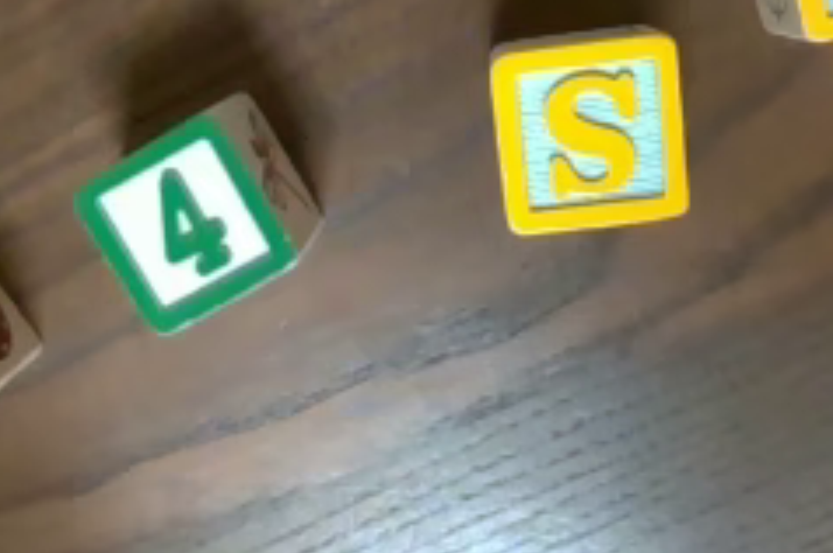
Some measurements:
To fit around the yellow cube located at (586, 89), the fingers should spread 3.0 cm.
Seen from the camera, the yellow cube located at (586, 89) lies at a depth of 18.2 cm.
